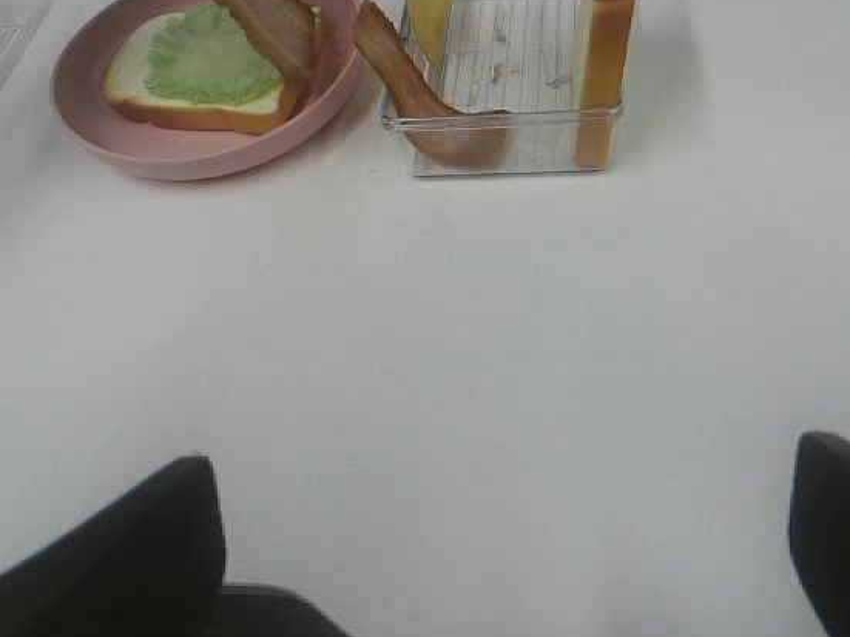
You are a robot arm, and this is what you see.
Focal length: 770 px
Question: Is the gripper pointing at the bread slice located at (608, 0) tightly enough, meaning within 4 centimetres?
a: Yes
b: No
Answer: b

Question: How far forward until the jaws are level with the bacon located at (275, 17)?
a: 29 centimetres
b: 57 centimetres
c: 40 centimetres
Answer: c

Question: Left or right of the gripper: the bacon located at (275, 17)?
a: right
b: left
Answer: b

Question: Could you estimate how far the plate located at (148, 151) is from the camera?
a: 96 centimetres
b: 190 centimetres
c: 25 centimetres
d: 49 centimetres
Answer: d

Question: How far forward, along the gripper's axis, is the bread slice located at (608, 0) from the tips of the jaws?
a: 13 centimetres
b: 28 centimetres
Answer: b

